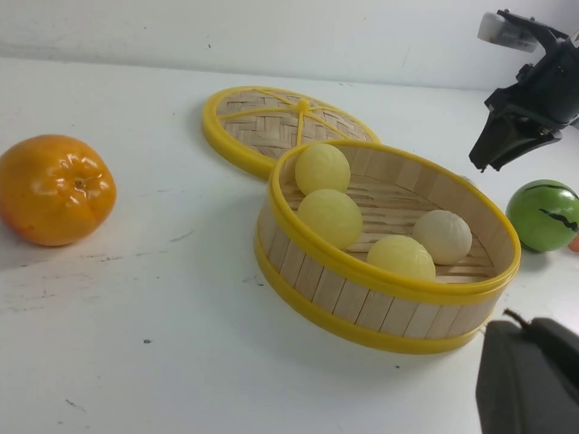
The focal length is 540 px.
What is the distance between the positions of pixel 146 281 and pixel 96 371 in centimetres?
8.7

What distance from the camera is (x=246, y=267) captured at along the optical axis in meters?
0.446

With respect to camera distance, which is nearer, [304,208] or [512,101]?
[304,208]

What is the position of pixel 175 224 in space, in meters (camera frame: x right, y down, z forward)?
(-0.097, 0.007, 0.471)

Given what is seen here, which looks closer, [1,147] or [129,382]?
[129,382]

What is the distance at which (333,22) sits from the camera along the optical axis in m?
0.834

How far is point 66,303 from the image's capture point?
370 mm

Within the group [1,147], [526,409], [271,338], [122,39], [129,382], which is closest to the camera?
[526,409]

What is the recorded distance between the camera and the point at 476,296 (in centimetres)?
38.8

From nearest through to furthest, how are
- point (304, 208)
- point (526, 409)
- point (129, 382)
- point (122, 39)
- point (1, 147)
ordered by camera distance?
point (526, 409) → point (129, 382) → point (304, 208) → point (1, 147) → point (122, 39)

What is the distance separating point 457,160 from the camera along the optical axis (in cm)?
74.9

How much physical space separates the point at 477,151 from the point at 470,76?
522 millimetres

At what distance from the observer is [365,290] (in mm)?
379

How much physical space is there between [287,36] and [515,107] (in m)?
0.414

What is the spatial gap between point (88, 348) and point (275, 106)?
0.392 m

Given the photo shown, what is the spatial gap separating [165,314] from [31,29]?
1.534ft

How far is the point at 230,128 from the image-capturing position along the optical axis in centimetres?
60.3

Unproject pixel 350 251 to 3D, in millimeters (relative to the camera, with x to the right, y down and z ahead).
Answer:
(51, 28, 449)

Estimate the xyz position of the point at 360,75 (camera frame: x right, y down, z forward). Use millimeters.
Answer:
(120, -239, 917)

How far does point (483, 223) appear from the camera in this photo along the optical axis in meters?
0.503

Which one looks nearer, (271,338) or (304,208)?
(271,338)

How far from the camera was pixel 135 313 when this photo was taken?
376 millimetres

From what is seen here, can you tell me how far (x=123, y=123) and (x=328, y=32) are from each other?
1.266 feet
